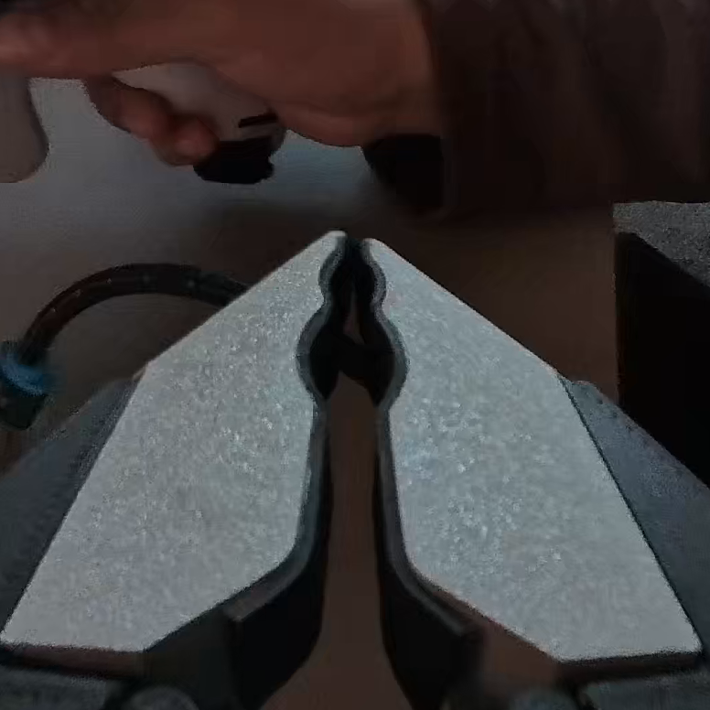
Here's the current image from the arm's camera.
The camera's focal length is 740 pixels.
Please compare the spot at pixel column 266, row 455 and the spot at pixel column 9, row 80 and say which is nearer to the camera. The spot at pixel column 266, row 455
which of the spot at pixel column 649, row 379 and the spot at pixel column 46, row 454 does the camera see from farther away The spot at pixel column 649, row 379
The spot at pixel column 235, row 147 is less than 48 cm from camera, true? (Y/N) Y
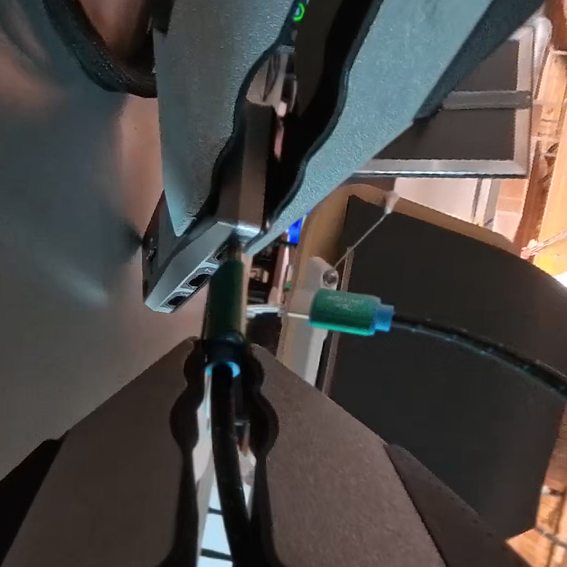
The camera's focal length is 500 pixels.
Please compare the green HDMI plug at pixel column 224, row 307 and the spot at pixel column 84, row 532 and say which is nearer to the camera. The spot at pixel column 84, row 532
which of the spot at pixel column 531, row 540 and the spot at pixel column 353, row 161 does the camera see from farther away The spot at pixel column 531, row 540
The spot at pixel column 308, row 457 is less than 15 cm from camera, true? (Y/N) Y
